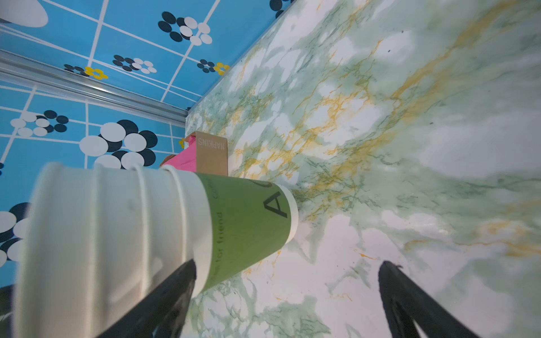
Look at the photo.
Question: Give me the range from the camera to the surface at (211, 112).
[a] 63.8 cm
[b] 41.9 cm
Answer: [b]

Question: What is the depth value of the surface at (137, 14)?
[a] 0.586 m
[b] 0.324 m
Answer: [b]

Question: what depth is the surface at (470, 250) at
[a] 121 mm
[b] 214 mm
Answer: [a]

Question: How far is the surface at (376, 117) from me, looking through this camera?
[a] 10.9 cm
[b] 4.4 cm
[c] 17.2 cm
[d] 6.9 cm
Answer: [c]

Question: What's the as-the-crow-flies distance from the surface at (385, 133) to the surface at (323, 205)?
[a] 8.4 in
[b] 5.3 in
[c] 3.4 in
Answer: [c]

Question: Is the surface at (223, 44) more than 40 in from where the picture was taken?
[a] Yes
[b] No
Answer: [b]

